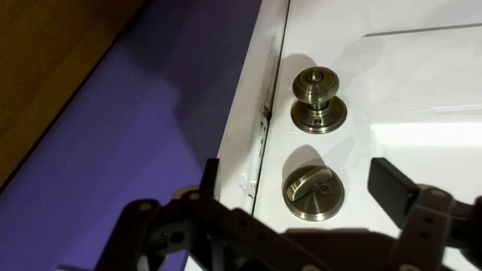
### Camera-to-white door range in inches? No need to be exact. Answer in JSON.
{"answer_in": 14}

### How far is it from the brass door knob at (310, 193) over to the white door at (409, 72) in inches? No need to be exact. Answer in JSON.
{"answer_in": 9}

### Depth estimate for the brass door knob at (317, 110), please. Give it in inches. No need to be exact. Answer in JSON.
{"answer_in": 13}

